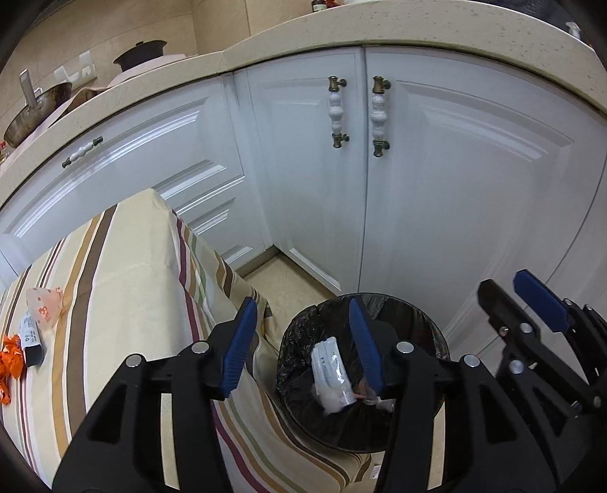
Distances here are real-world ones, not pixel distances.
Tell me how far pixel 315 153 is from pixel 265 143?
0.626 feet

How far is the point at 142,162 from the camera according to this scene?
17.32 inches

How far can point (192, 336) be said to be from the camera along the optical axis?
0.164 m

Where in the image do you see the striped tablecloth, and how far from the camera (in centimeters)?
(133, 273), 17.1 centimeters

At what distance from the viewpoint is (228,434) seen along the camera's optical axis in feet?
0.395

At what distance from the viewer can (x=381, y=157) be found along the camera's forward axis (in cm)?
33.1

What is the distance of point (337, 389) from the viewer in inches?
12.77

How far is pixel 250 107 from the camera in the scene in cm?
50.9

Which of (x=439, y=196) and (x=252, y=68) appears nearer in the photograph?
(x=439, y=196)

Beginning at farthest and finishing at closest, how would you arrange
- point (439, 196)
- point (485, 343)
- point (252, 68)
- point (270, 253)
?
point (270, 253)
point (252, 68)
point (485, 343)
point (439, 196)

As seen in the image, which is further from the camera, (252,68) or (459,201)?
(252,68)

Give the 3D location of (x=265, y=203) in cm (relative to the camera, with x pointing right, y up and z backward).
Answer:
(-12.6, 13.7, -75.4)

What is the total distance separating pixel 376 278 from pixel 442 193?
0.889ft

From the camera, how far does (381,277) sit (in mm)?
492

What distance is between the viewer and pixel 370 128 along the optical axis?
0.309 m

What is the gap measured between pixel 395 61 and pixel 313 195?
1.142 feet

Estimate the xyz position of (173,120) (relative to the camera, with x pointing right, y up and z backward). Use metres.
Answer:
(-0.316, 0.301, -0.444)

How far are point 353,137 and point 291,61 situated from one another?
19.2 cm
